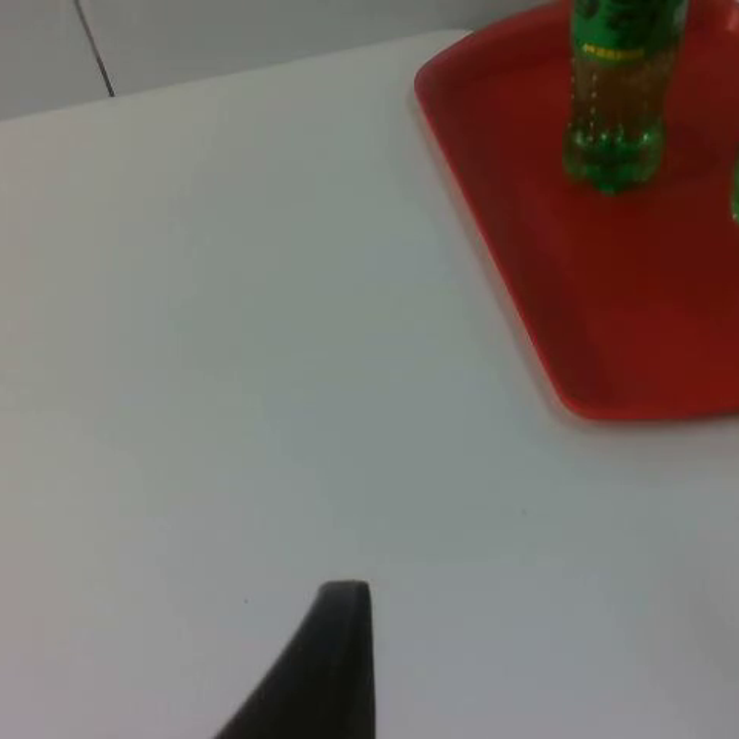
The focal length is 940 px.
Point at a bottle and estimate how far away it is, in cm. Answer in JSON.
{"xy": [627, 39], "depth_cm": 51.2}
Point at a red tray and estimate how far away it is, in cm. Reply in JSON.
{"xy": [664, 311], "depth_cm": 53.4}
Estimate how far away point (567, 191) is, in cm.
60.8
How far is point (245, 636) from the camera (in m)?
0.435
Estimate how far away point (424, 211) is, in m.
0.612
